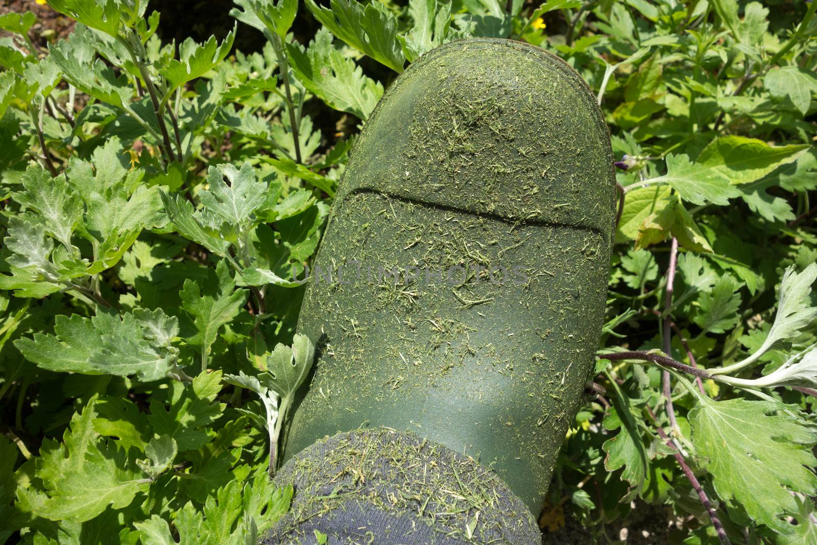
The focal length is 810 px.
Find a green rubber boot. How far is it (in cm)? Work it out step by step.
Position in the image: (465, 261)
Endpoints: (429, 438), (510, 42)
Size in pixels = √((510 − 429)² + (438 − 42)²) = 404 px
Physical size ≈ 15.4 cm
Depth = focal length × physical size ÷ size in pixels = 810 × 15.4 ÷ 404 = 30.9 cm
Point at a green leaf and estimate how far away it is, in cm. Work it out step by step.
Position in the image: (107, 345)
Endpoints: (17, 347), (175, 348)
Size in pixels = √((175 − 17)² + (348 − 347)²) = 158 px
Physical size ≈ 5.5 cm
Depth = focal length × physical size ÷ size in pixels = 810 × 5.5 ÷ 158 = 28.2 cm
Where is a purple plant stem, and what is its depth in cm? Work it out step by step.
Position in the image: (656, 359)
Endpoints: (599, 354), (711, 375)
Size in pixels = √((711 − 599)² + (375 − 354)²) = 114 px
Physical size ≈ 4.6 cm
Depth = focal length × physical size ÷ size in pixels = 810 × 4.6 ÷ 114 = 32.7 cm
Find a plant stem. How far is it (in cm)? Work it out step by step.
Position in the image: (668, 330)
Endpoints: (672, 237), (672, 428)
Size in pixels = 428 − 237 = 191 px
Physical size ≈ 9.2 cm
Depth = focal length × physical size ÷ size in pixels = 810 × 9.2 ÷ 191 = 39.0 cm
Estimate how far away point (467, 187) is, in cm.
30.4
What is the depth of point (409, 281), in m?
0.310
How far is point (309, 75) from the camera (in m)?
0.347
